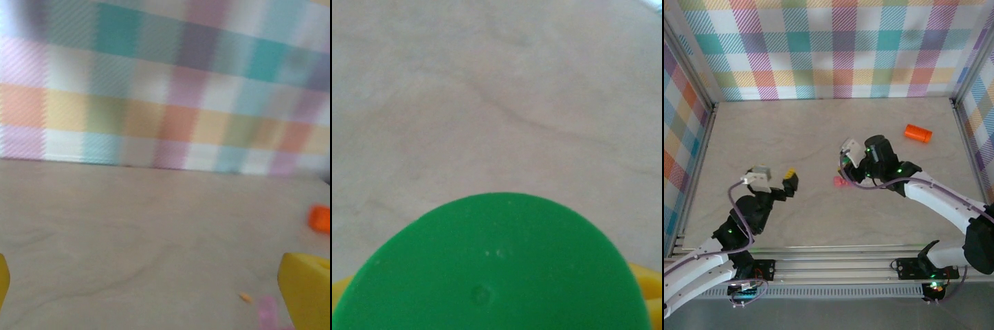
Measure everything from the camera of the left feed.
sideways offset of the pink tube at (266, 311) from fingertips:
Right by 17 centimeters.
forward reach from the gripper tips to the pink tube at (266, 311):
18 centimeters.
